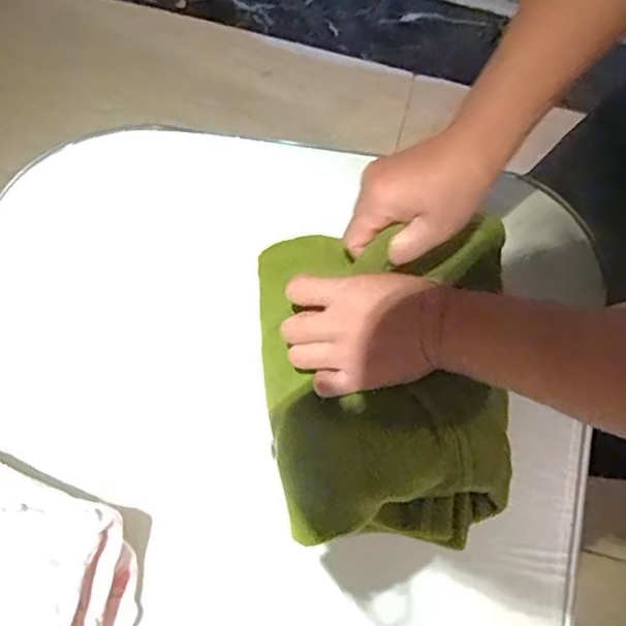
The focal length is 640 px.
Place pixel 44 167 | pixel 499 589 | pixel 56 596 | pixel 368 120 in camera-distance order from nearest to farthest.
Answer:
1. pixel 56 596
2. pixel 499 589
3. pixel 44 167
4. pixel 368 120

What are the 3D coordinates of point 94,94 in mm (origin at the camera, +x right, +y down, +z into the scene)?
(-427, -427, 1254)

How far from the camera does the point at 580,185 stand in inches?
20.50

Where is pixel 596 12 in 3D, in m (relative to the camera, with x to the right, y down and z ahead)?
(0.153, -0.162, 0.345)

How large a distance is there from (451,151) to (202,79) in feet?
3.21

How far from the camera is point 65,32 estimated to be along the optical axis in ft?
4.19

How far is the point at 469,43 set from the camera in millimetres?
1260

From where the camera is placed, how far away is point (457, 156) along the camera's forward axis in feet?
1.28

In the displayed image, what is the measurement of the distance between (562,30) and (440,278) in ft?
0.59

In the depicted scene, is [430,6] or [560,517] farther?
[430,6]

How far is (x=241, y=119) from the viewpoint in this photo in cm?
122.0

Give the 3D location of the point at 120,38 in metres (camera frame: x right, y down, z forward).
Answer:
(-0.383, -0.545, 1.274)

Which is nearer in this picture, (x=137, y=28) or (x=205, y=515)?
(x=205, y=515)

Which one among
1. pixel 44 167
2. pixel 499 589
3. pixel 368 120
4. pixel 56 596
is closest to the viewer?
pixel 56 596

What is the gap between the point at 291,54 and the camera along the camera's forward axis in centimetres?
127.0

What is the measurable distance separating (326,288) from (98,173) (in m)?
0.29

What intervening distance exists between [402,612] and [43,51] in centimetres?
123.7

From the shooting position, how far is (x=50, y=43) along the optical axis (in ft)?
4.18

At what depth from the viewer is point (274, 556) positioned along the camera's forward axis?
1.956 feet

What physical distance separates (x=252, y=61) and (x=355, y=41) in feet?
0.69

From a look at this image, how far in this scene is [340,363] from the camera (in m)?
0.42

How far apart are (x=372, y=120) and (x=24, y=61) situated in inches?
27.50

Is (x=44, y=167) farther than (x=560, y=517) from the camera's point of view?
Yes
